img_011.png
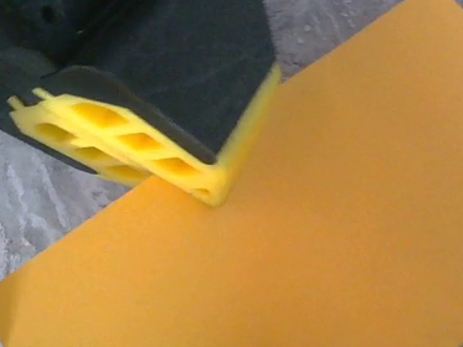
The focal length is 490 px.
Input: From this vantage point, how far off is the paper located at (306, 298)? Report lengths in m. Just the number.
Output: 0.142
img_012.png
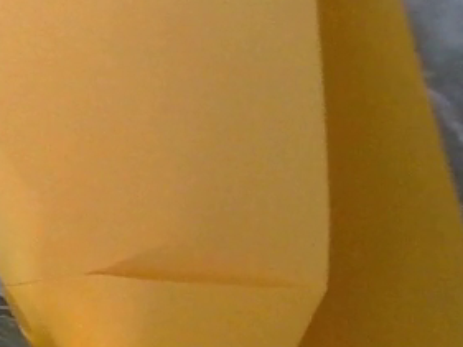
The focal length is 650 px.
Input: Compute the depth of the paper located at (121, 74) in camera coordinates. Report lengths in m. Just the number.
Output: 0.090
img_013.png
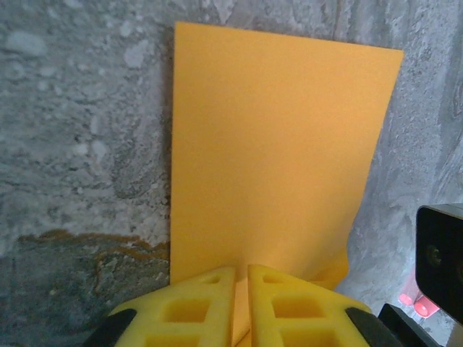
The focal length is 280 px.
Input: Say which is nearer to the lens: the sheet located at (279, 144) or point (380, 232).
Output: sheet located at (279, 144)
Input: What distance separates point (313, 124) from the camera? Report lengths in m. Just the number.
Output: 0.088
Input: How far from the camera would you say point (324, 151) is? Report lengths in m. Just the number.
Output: 0.098
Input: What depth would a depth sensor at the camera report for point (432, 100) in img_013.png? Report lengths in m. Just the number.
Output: 0.147
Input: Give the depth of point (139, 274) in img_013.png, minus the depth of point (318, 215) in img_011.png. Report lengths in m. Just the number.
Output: -0.085
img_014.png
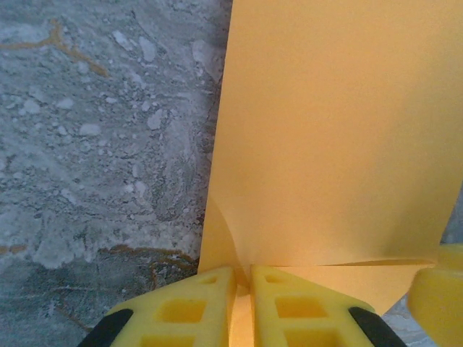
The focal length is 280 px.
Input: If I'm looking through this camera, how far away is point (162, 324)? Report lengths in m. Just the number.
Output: 0.058
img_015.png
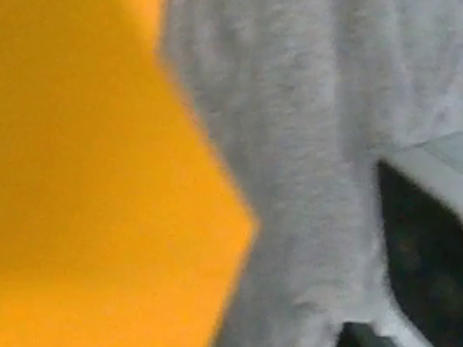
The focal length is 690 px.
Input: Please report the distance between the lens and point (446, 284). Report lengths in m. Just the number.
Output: 0.139
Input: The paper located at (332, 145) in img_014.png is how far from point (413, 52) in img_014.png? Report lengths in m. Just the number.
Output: 0.041
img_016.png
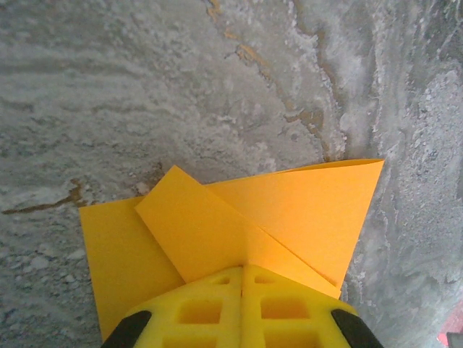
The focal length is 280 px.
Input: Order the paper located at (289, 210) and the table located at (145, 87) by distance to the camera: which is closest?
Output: table
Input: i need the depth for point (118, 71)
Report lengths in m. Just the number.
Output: 0.052
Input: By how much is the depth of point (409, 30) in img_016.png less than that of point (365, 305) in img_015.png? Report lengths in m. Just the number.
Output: 0.235
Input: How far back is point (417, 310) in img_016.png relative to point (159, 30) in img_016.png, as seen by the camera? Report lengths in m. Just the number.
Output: 0.168
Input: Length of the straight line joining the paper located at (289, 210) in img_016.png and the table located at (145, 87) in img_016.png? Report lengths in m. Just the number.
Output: 0.057
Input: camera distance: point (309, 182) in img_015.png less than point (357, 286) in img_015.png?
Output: Yes
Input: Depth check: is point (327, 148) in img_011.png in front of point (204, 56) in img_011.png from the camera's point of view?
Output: No
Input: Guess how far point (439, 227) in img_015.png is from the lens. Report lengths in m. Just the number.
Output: 0.136
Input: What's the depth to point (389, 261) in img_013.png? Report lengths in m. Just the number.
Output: 0.220
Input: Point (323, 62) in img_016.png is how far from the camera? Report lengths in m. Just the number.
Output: 0.076
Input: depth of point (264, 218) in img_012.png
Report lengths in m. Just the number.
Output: 0.082
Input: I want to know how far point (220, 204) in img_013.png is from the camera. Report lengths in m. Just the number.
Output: 0.076
